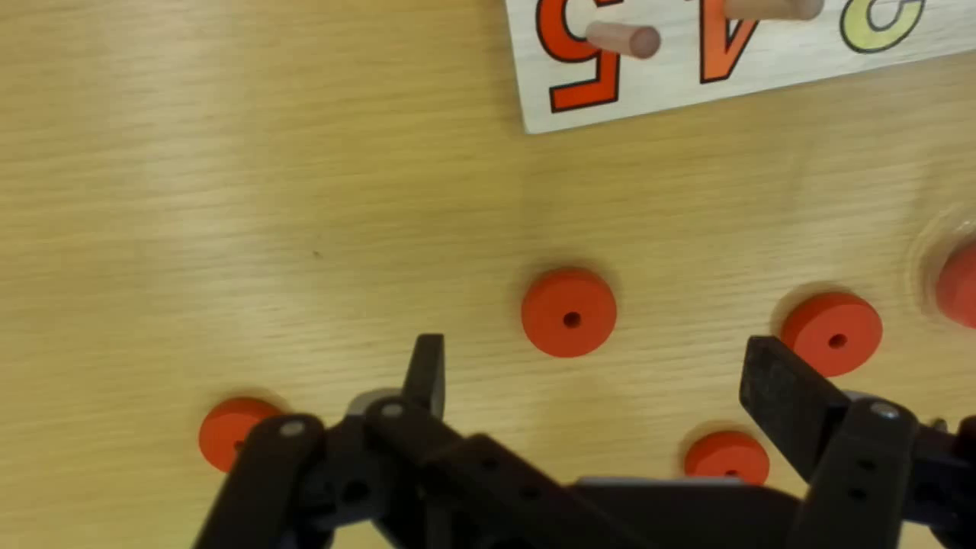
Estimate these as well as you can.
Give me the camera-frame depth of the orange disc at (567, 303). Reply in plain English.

Measured from the camera, the orange disc at (567, 303) is 213 mm away.

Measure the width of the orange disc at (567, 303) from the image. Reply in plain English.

From the image, the width of the orange disc at (567, 303) is estimated at 36 mm.

